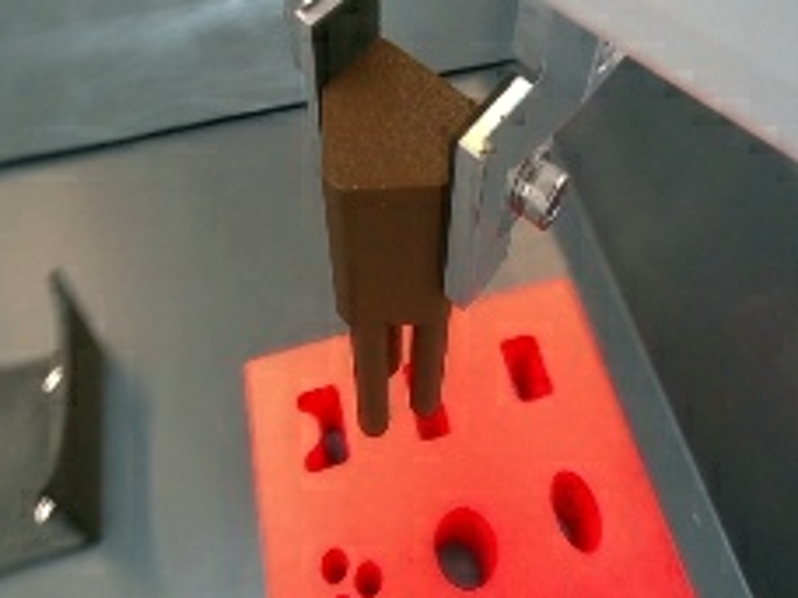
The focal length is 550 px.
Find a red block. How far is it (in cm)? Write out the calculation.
Location: (509, 554)
Endpoints: (268, 564), (661, 522)
Span in pixels = √((661 - 268)² + (564 - 522)²) = 395 px
True span ≈ 22.8 cm
Depth = focal length × true span / span in pixels = 550 × 22.8 / 395 = 31.7 cm
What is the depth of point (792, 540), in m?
0.321
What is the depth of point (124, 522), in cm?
36.7
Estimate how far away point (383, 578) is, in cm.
30.5
